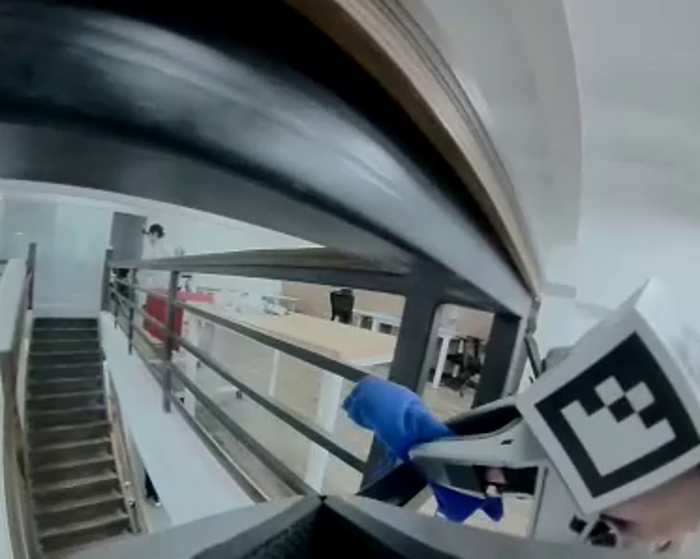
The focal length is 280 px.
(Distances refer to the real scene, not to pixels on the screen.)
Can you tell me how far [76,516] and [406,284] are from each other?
4.257m

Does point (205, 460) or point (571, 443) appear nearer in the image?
point (571, 443)

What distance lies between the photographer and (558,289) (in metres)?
3.217

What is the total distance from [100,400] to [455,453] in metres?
4.883

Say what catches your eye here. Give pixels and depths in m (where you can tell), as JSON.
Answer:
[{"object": "cloth", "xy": [393, 417], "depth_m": 0.218}, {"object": "handrail", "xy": [333, 6]}]

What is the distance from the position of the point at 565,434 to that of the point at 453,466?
7.6cm

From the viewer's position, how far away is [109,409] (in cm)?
292.4

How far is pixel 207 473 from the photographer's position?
917 millimetres

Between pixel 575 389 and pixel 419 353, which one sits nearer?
pixel 575 389

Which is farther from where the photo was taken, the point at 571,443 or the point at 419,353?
the point at 419,353

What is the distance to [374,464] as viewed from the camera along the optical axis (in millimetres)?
461

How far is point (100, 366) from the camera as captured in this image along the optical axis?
11.012 ft

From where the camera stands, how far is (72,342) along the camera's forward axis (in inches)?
131.27

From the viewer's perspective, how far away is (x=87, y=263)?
511.2cm

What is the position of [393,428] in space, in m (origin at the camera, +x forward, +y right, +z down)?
(0.213, 0.039, 0.122)

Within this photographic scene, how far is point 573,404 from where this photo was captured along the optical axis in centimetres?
14.0

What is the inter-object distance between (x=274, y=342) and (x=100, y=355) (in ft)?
15.936

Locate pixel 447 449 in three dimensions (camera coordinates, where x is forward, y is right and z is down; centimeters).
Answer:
(16.8, 7.1, 11.3)
